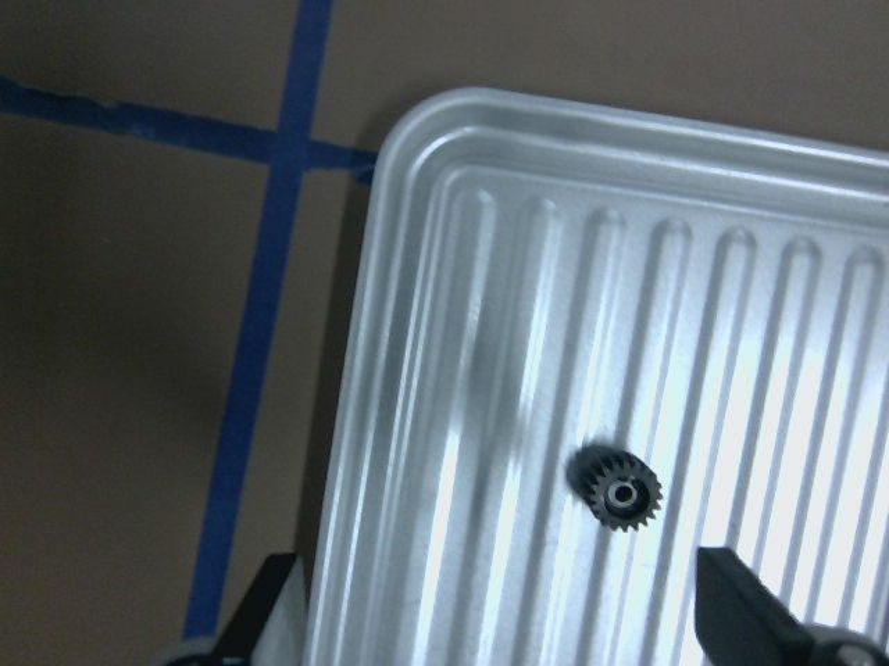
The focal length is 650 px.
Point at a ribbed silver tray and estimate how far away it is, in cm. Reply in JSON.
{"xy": [653, 285], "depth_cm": 19.8}
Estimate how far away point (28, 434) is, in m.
0.195
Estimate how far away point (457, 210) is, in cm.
19.4
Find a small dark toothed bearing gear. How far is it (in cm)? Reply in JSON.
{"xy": [616, 484], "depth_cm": 19.1}
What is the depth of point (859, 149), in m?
0.187
